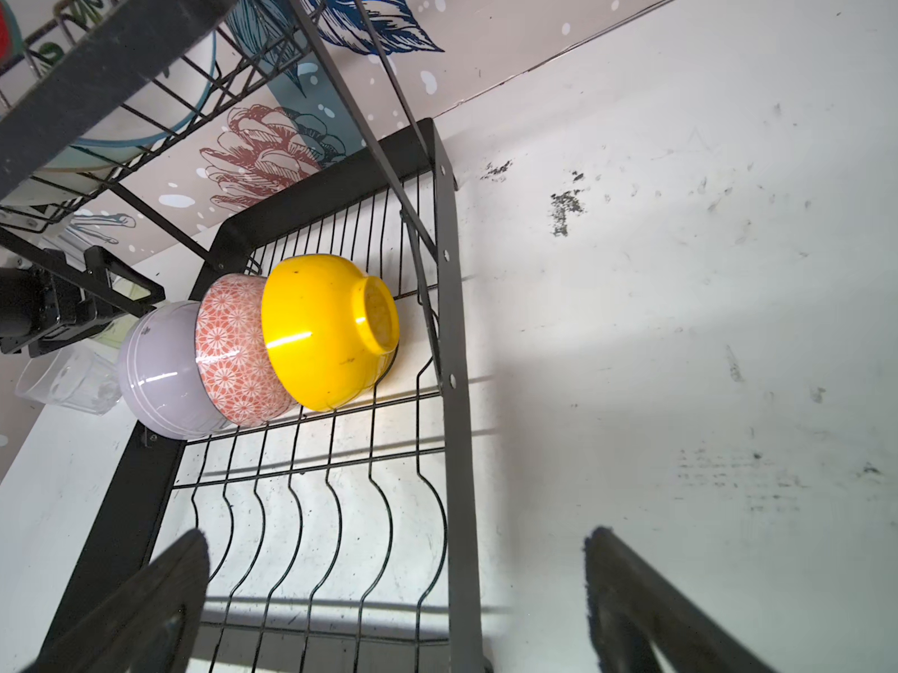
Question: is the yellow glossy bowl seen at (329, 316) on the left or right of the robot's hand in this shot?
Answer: left

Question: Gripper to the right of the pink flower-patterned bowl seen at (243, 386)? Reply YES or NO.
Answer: YES.

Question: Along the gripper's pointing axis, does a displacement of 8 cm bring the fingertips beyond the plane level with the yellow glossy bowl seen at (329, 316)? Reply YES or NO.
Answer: NO.

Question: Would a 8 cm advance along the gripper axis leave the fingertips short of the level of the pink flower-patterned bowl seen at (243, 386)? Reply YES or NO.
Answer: YES.

